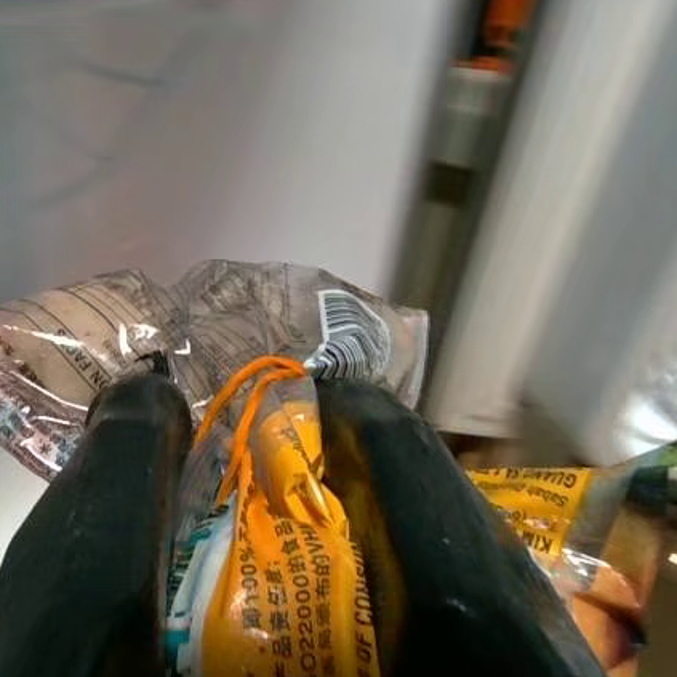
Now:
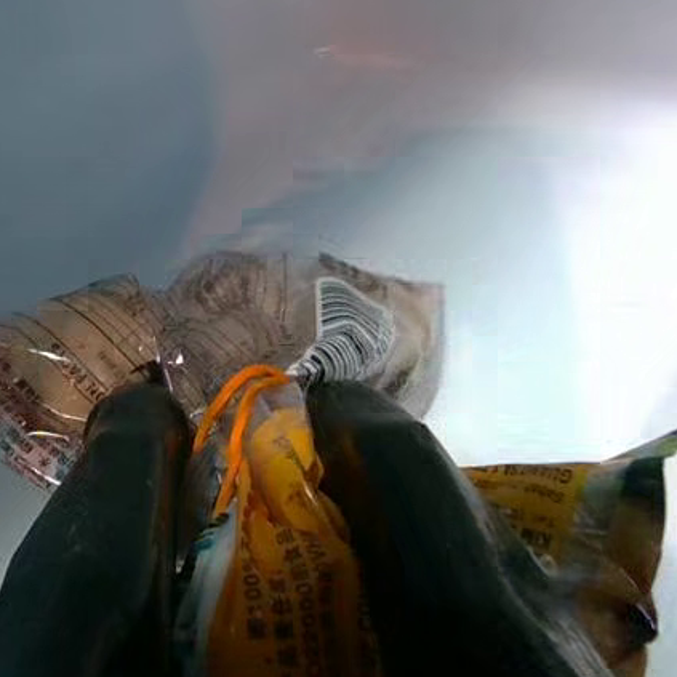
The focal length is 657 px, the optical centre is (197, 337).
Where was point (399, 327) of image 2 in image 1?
moved
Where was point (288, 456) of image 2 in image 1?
moved
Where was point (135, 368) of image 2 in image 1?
moved
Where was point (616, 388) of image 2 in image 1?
hidden
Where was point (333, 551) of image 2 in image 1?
on the gripper
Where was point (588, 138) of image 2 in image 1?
hidden
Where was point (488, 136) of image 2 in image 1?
hidden
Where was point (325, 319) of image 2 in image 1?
moved
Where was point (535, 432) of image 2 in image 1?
hidden
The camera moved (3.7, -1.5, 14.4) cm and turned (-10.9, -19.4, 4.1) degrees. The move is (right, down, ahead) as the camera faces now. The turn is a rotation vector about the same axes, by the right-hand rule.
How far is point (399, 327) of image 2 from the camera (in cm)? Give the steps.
In image 1: it moved, so can't triangulate
Depth ≈ 11.7 cm
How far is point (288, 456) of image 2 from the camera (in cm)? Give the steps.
In image 1: it moved, so can't triangulate
Depth ≈ 7.8 cm
